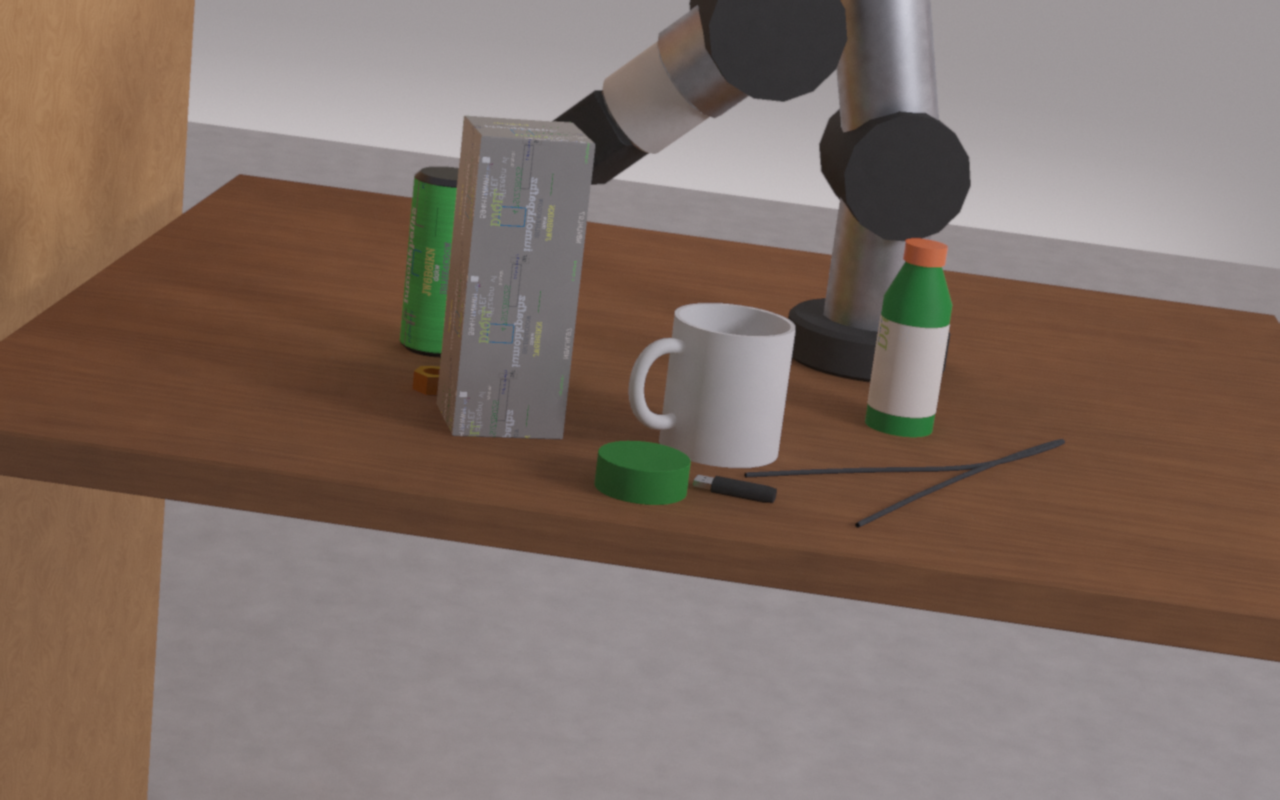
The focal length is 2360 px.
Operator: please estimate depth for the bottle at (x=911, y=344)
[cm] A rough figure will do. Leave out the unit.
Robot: 166
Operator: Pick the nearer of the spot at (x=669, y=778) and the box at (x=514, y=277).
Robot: box at (x=514, y=277)
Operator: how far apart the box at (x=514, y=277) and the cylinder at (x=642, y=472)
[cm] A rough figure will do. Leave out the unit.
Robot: 17
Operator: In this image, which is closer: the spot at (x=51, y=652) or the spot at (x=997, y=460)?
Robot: spot at (x=997, y=460)
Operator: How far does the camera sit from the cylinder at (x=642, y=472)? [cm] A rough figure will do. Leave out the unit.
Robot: 148
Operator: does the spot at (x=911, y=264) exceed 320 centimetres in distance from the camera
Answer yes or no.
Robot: No.
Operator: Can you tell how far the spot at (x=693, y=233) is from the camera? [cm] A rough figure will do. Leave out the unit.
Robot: 575
